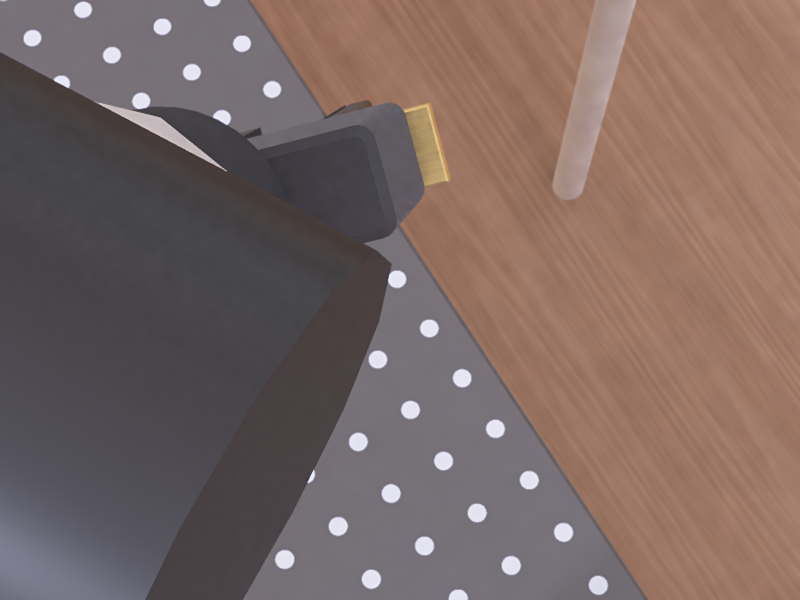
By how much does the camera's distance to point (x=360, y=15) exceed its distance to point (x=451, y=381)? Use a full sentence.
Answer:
The offset in depth of point (x=360, y=15) relative to point (x=451, y=381) is 86.8 centimeters.
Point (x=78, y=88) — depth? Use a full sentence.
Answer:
From the viewpoint of this photo, point (x=78, y=88) is 101.6 centimeters away.
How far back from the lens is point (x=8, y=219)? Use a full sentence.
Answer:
The range from the camera to point (x=8, y=219) is 30.1 centimeters.
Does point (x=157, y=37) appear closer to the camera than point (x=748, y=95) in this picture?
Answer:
yes
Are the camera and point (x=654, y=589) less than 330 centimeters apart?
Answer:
yes
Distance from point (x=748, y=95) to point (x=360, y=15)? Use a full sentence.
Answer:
The estimated distance from point (x=748, y=95) to point (x=360, y=15) is 36.5 centimeters.
